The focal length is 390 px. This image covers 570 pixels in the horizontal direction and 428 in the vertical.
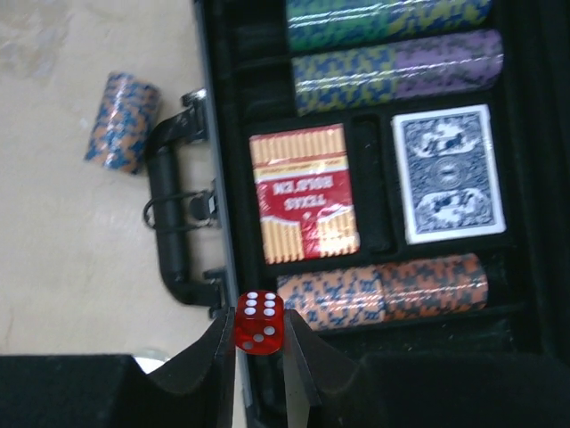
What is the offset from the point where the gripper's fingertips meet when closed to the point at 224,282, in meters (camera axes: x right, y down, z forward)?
(-0.030, 0.007, 0.108)

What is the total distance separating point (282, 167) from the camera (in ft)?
0.90

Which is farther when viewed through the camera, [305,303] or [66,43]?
[66,43]

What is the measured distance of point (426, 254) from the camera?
0.28m

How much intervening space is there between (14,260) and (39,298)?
0.122 feet

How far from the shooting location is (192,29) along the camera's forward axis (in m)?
0.31

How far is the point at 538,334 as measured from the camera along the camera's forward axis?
0.26 meters

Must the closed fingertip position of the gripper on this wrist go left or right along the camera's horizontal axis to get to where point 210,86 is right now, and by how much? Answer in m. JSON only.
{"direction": "left", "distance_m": 0.039}

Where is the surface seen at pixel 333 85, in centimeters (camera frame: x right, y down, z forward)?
(3.2, -8.5, 25.8)

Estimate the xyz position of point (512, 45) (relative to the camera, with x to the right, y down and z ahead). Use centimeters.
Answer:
(14.9, -11.1, 26.0)

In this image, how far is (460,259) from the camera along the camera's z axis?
0.861 ft

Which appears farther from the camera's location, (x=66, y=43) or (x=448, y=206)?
(x=66, y=43)

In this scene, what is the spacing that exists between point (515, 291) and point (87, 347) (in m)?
0.33

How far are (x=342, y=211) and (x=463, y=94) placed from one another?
0.390ft

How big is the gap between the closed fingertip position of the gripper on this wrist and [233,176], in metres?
0.13

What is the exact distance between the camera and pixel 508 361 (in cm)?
3.5

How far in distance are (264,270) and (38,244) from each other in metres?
0.19

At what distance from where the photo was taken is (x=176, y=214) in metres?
0.28

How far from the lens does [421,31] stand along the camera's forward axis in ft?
0.89

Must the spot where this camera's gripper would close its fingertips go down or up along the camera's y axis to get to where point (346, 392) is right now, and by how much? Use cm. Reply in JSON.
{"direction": "up", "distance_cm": 1.9}

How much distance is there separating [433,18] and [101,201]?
0.28 metres

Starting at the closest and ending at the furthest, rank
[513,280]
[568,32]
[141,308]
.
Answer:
[568,32] < [513,280] < [141,308]

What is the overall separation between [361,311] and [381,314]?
0.01 m

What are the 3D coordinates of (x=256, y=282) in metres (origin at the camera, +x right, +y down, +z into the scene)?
(-0.019, 0.046, 0.260)

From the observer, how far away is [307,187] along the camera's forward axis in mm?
274

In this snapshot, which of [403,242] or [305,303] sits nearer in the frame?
[305,303]

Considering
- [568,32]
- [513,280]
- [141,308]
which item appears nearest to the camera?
[568,32]
